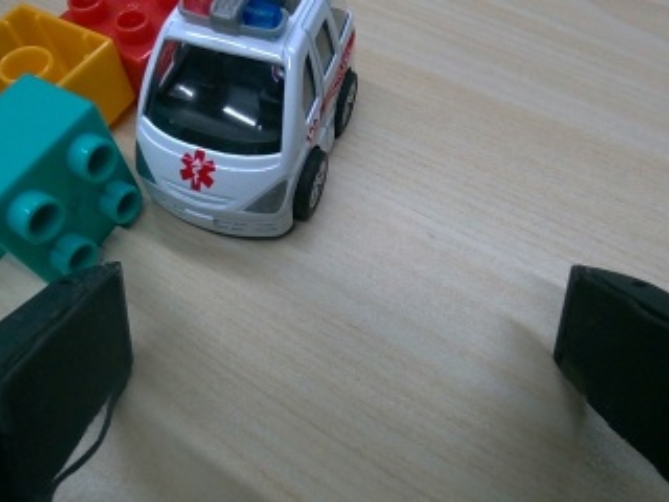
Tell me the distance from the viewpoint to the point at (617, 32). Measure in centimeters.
about 15.4 centimeters

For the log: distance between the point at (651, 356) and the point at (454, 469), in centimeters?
about 4.1 centimeters

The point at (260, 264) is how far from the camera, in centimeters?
about 10.8 centimeters

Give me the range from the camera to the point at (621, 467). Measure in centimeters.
about 9.2 centimeters

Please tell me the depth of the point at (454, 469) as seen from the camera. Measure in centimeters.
about 8.9 centimeters

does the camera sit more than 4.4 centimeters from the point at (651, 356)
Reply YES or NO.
YES

